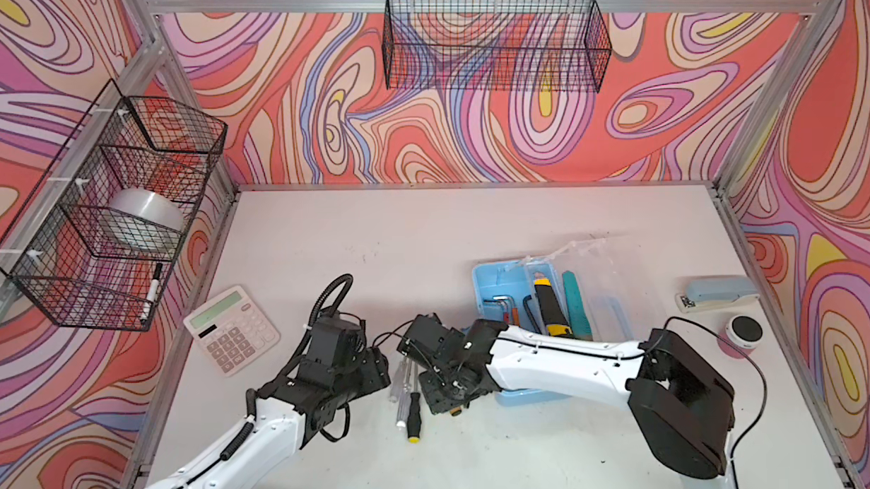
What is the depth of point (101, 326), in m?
0.696
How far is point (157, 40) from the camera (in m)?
0.950
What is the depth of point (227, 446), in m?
0.512
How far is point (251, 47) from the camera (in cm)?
100.8
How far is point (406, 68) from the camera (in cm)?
106.6
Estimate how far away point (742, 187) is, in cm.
122.7
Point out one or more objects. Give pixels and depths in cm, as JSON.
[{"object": "grey stapler", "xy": [704, 292], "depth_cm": 98.4}, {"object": "white pink calculator", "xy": [234, 331], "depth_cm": 96.5}, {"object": "silver duct tape roll", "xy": [148, 222], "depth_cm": 71.1}]
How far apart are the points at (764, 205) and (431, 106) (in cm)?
75.6
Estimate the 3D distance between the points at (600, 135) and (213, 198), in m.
0.912
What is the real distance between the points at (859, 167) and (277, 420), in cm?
96.4
